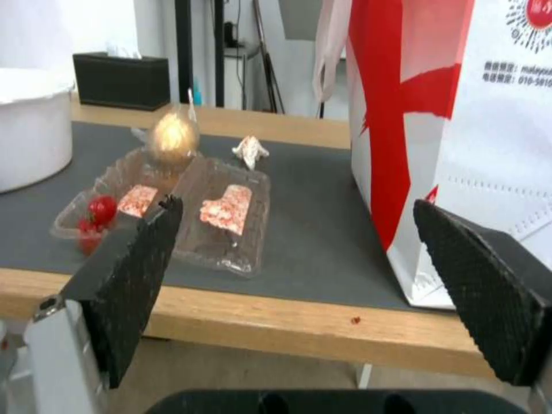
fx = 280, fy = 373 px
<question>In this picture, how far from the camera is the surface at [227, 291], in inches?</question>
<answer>10.8 inches.</answer>
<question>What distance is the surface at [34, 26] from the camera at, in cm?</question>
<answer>81.6 centimeters.</answer>
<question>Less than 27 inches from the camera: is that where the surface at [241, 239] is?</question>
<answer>Yes.</answer>
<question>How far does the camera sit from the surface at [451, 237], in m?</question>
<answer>0.100 meters.</answer>
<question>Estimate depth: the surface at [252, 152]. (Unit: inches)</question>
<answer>19.5 inches.</answer>
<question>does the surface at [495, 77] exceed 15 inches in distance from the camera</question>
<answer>No.</answer>
